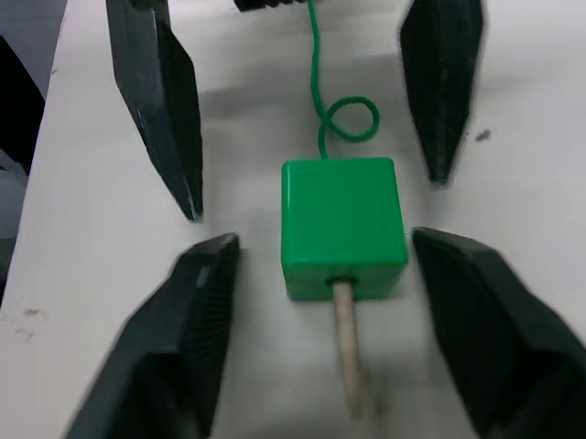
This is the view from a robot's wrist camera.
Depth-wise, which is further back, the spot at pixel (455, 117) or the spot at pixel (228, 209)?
spot at pixel (228, 209)
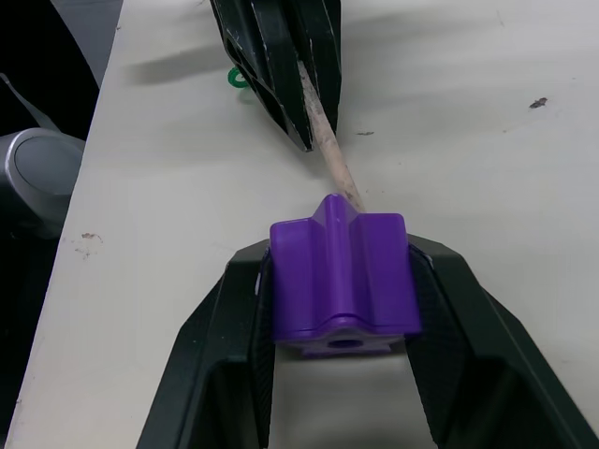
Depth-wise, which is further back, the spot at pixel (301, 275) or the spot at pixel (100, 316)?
spot at pixel (100, 316)
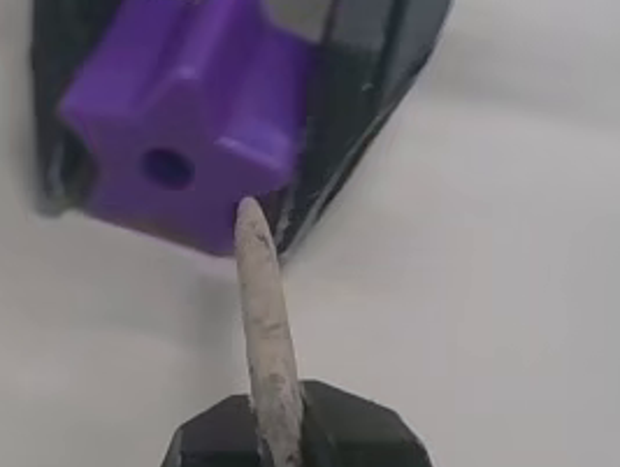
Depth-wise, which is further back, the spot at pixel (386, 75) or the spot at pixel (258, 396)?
spot at pixel (386, 75)
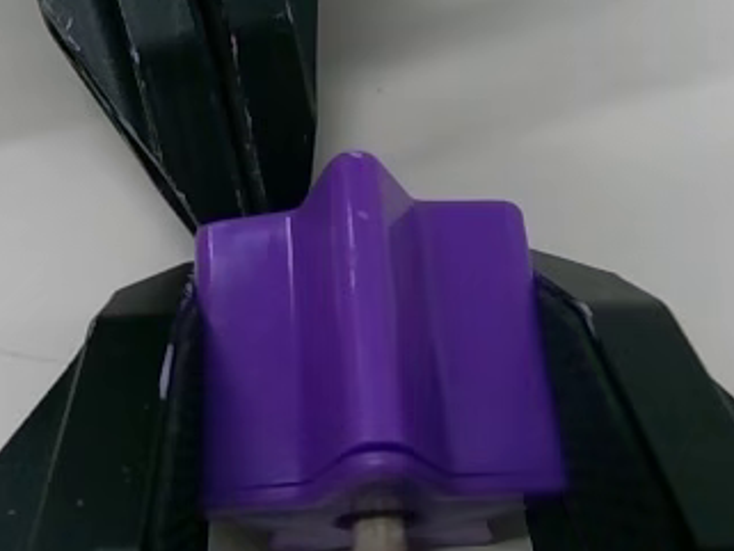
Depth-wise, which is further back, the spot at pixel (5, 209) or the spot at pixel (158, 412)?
spot at pixel (5, 209)
